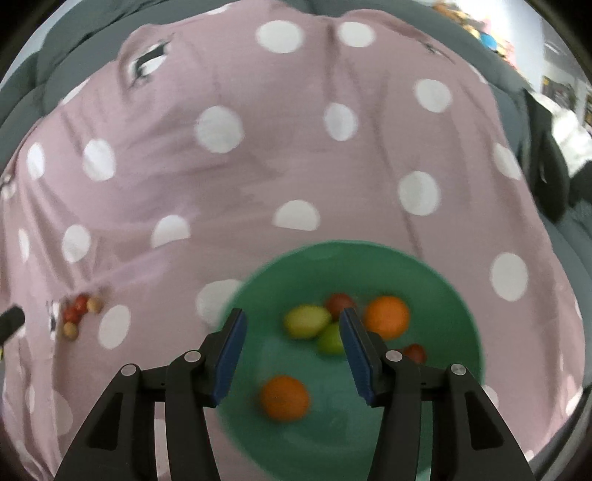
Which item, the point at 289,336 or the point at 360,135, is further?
the point at 360,135

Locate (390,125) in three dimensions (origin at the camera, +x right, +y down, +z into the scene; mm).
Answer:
(156, -208, 306)

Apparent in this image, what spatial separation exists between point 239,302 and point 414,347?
0.166m

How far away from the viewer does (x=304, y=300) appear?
0.230 metres

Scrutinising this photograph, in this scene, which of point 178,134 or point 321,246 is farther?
point 178,134

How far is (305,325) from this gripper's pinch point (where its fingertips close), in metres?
0.079

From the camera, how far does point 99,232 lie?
28.9 centimetres

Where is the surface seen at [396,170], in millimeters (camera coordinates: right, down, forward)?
(160, -131, 318)

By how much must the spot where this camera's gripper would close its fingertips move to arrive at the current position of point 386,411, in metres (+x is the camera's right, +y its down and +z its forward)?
(0.026, 0.011, -0.077)

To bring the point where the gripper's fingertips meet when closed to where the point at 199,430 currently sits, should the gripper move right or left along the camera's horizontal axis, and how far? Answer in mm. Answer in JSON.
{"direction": "left", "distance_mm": 27}

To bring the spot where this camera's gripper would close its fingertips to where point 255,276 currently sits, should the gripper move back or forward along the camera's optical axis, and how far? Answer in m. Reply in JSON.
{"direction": "forward", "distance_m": 0.051}

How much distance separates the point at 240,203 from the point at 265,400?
28.0 centimetres

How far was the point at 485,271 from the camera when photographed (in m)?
0.240

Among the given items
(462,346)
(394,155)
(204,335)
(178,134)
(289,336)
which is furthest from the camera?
(394,155)

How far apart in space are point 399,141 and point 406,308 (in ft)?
0.862

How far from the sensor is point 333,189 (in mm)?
352

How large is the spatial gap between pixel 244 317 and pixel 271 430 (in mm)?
121

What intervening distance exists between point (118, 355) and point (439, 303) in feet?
1.209

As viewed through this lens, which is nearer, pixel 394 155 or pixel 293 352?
pixel 293 352

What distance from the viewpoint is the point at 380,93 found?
11.53 inches

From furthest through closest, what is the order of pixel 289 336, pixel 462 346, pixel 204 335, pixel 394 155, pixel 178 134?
1. pixel 394 155
2. pixel 178 134
3. pixel 289 336
4. pixel 204 335
5. pixel 462 346

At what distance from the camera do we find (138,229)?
31.7 centimetres

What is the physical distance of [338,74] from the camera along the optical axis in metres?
0.296

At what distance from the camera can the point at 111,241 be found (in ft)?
0.963

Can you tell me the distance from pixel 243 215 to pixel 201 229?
71 mm

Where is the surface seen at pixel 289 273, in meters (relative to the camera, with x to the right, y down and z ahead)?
(-0.005, 0.018, 0.204)

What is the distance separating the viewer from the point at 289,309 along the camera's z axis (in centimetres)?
22.4
